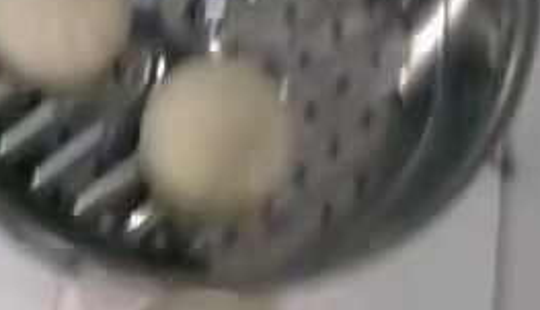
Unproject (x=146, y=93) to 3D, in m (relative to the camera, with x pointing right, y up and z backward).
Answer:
(-0.064, 0.031, -0.342)

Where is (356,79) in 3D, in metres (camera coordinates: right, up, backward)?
(0.044, 0.039, -0.373)

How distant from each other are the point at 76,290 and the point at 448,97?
270mm

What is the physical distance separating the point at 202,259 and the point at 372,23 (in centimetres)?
15.8

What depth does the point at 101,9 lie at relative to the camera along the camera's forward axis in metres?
0.305

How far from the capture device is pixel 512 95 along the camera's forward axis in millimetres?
306

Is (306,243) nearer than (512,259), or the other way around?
(306,243)

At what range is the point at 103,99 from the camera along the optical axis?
0.336 meters

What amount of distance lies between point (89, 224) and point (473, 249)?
327mm

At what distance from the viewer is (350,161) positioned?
0.360 metres

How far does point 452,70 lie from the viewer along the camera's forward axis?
350 millimetres

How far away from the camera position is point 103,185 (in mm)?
326

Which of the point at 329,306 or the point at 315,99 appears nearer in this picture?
the point at 315,99

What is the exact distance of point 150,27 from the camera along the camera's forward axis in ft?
1.149

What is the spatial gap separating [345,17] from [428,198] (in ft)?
0.414

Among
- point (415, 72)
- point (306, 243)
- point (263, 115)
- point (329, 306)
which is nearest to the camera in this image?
point (263, 115)

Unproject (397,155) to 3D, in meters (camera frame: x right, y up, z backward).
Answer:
(0.063, -0.001, -0.354)

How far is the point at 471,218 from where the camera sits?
54.1cm

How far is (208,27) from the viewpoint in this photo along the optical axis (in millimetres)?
358

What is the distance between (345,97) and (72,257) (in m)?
0.180

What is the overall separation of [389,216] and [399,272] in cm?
22.6

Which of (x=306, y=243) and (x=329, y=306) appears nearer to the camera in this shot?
(x=306, y=243)

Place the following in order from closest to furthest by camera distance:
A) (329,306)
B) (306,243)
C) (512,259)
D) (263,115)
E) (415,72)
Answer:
(263,115) → (306,243) → (415,72) → (329,306) → (512,259)
